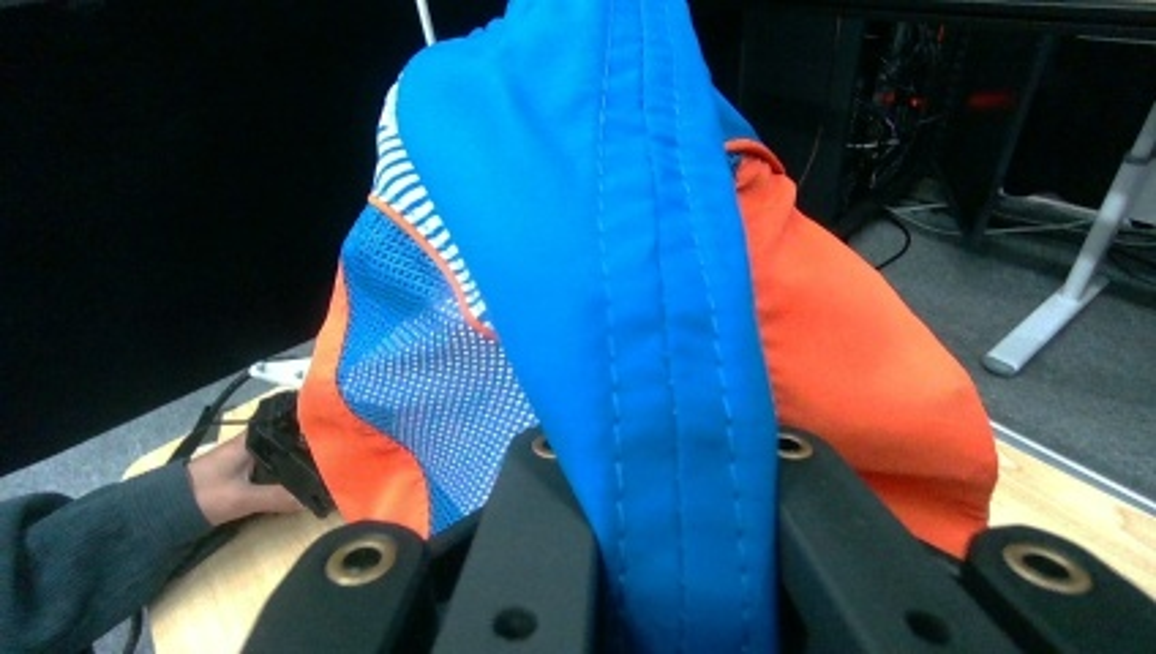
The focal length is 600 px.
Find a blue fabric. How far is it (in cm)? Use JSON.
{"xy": [541, 151], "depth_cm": 8.8}
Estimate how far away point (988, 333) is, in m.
1.440
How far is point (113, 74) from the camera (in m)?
1.012
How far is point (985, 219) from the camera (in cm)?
160.8
